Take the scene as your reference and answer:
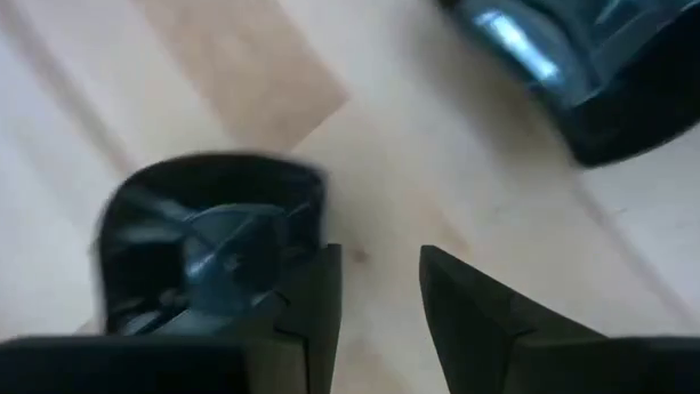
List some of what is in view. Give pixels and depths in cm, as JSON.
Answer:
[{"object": "square plate", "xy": [199, 246], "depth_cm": 11.8}]

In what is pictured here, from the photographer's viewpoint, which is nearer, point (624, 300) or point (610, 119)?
point (610, 119)

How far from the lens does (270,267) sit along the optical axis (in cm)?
11.8

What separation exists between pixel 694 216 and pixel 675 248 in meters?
0.012

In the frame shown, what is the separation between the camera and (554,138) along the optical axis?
0.125m

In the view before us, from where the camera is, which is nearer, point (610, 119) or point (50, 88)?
point (610, 119)

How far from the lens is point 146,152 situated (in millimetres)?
161

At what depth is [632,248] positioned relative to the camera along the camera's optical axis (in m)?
0.124

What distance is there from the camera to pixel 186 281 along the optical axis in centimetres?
11.9

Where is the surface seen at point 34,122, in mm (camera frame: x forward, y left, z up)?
(172, 150, 35)

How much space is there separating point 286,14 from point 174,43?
51 millimetres

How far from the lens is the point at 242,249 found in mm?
117

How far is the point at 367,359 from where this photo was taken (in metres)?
0.149

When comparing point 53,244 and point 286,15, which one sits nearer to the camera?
point 286,15

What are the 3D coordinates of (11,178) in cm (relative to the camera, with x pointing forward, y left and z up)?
(17.9, 16.7, 0.9)

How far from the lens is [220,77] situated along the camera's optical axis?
0.489 feet

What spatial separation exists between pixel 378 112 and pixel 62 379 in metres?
0.119

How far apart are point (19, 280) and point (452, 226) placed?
21.4 cm
